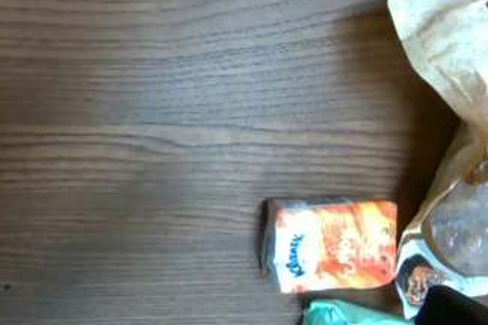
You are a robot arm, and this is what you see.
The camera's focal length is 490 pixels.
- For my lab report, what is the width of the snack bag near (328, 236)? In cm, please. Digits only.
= 5.3
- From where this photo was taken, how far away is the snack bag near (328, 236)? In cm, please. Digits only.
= 29.0
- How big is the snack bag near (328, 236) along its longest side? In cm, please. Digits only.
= 7.9
